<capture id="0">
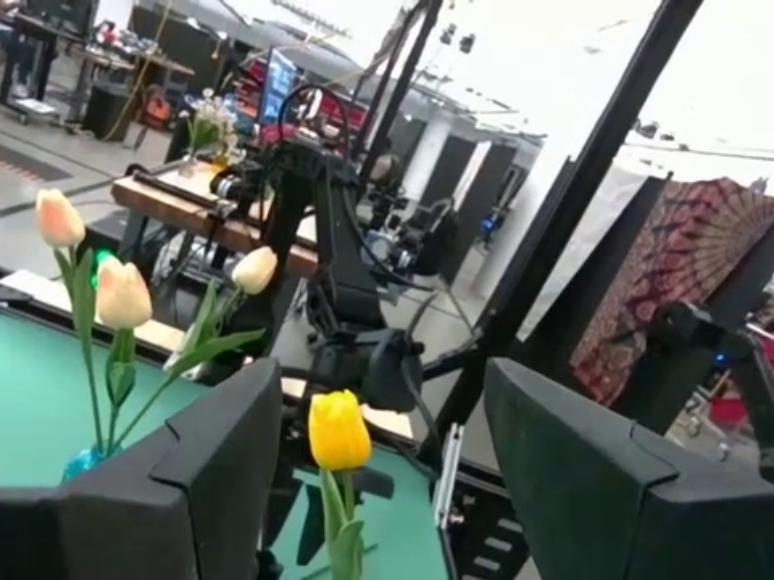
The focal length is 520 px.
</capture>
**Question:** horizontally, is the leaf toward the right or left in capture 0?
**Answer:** left

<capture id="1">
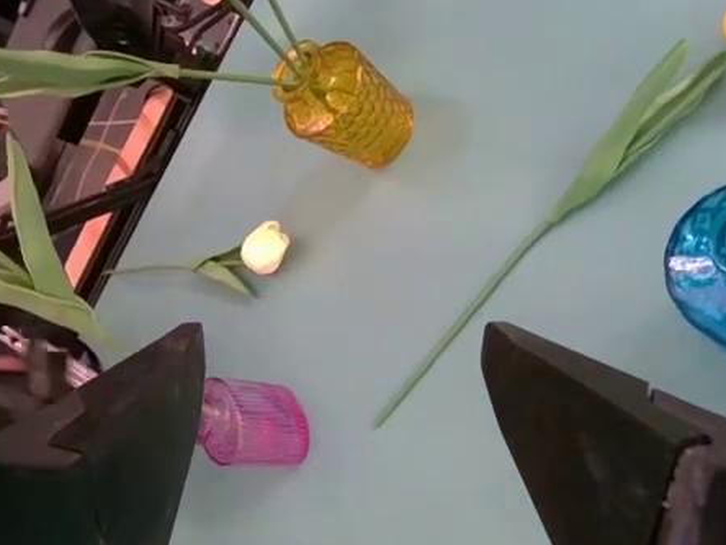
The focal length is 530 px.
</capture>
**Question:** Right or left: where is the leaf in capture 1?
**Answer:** right

